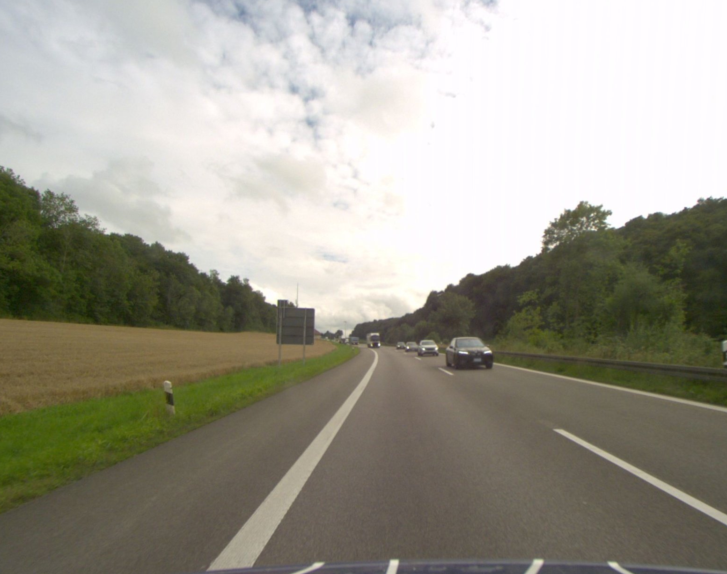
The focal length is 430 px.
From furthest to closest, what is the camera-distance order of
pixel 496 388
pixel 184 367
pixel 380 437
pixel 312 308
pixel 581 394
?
1. pixel 312 308
2. pixel 184 367
3. pixel 496 388
4. pixel 581 394
5. pixel 380 437

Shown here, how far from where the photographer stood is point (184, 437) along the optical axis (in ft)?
25.9

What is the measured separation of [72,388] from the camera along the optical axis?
14.1 metres

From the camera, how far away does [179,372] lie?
21.2 metres

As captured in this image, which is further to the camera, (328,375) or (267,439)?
(328,375)

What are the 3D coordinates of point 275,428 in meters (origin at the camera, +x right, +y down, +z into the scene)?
(-1.72, 2.85, 8.39)

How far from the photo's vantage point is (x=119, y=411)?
483 inches

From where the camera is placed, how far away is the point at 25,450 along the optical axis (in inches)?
291

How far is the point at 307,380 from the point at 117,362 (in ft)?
39.1

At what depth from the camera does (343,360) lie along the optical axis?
118 ft

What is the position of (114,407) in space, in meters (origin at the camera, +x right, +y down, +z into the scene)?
(-7.65, 3.80, 13.54)

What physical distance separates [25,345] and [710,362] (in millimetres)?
35545

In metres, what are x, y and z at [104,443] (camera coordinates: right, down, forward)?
(-4.31, 2.65, 7.24)

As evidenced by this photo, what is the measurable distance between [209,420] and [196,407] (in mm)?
1509

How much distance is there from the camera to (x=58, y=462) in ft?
19.1

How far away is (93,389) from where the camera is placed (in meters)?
14.5

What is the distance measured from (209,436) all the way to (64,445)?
2.42 metres

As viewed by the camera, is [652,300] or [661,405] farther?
[652,300]

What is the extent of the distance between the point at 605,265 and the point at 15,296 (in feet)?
302

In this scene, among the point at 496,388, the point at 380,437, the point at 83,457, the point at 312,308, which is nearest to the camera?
the point at 83,457

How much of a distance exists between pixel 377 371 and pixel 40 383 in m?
14.3

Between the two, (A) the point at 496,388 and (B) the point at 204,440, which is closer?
(B) the point at 204,440

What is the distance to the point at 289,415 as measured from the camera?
9899 millimetres
